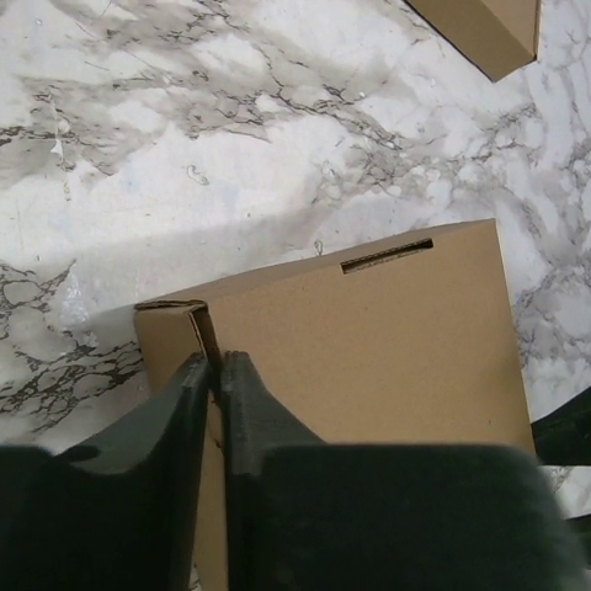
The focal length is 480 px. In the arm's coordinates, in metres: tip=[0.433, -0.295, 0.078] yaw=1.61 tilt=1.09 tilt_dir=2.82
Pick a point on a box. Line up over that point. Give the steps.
Box: pixel (494, 31)
Spot straight below the gripper: (142, 360)
Error right in the picture ≈ 0.243 m
Error up in the picture ≈ 0.225 m
Picture right, in the arm's axes = (cos(yaw), sin(yaw)) = (cos(1.61), sin(1.61)) = (-0.039, 0.999)
Picture up, in the arm's axes = (-sin(yaw), cos(yaw)) = (-0.999, -0.039)
Move = error right × picture right + error up × picture up = 0.243 × (-0.039, 0.999) + 0.225 × (-0.999, -0.039) = (-0.234, 0.234) m
Goal = tip + move = (0.433, -0.295) + (-0.234, 0.234) = (0.199, -0.061) m
Distance to move = √((-0.234)² + 0.234²) = 0.331 m
Lined up to begin with (within 0.02 m)? 0.331 ≥ 0.02, so no
